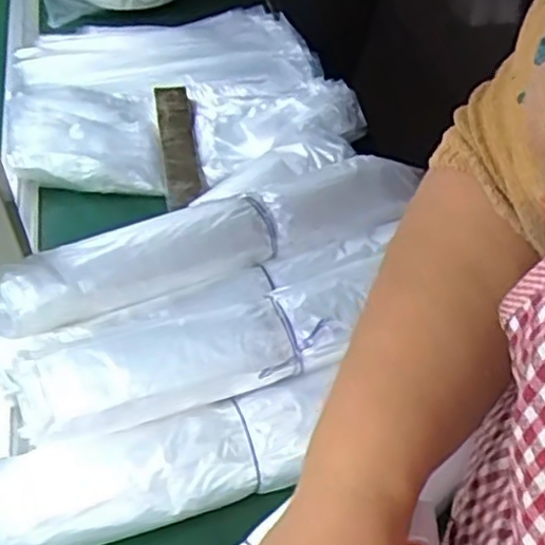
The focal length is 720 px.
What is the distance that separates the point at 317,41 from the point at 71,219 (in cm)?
66.8

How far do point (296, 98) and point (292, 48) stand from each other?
17.1 centimetres

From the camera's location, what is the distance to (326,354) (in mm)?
535

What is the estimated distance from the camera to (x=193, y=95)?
90.0cm

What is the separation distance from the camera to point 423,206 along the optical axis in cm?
37.0

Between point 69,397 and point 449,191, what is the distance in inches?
10.95

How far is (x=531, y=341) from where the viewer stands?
252mm

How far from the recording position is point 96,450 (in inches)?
19.36

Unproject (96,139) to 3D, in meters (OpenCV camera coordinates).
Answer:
(-0.189, -0.143, 0.786)

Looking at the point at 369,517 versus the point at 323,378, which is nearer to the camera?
the point at 369,517

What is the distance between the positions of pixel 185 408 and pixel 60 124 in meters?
0.419

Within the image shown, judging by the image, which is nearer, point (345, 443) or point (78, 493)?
point (345, 443)

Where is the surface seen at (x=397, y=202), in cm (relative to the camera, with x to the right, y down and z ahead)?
(12.1, -6.8, 69.4)

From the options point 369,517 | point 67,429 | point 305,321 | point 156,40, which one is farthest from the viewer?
point 156,40

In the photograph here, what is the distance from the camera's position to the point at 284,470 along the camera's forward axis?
1.713 feet

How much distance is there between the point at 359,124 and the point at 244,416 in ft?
1.321

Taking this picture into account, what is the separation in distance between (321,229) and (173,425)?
237mm

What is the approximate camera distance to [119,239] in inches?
22.37

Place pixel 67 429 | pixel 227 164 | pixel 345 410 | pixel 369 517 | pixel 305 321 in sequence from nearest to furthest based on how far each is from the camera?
pixel 369 517, pixel 345 410, pixel 67 429, pixel 305 321, pixel 227 164

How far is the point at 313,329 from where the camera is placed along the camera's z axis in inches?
20.98

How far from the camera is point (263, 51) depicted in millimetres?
976

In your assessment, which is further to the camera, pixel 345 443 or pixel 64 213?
pixel 64 213

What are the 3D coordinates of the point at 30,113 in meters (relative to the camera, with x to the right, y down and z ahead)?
(-0.266, -0.174, 0.804)
